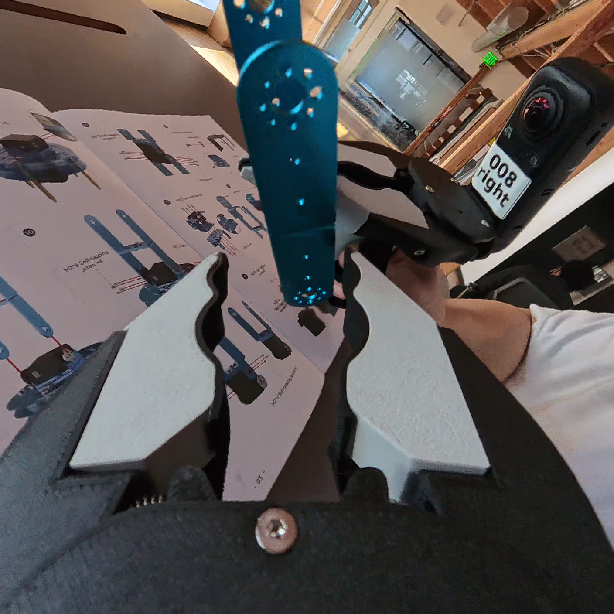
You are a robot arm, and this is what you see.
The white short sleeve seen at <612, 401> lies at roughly 31 centimeters from the camera.
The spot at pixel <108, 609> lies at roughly 4 centimeters from the camera.
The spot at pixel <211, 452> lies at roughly 8 centimeters from the camera.
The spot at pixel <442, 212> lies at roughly 20 centimeters from the camera.
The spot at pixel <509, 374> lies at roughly 39 centimeters from the camera.
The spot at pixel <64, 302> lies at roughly 17 centimeters from the camera.
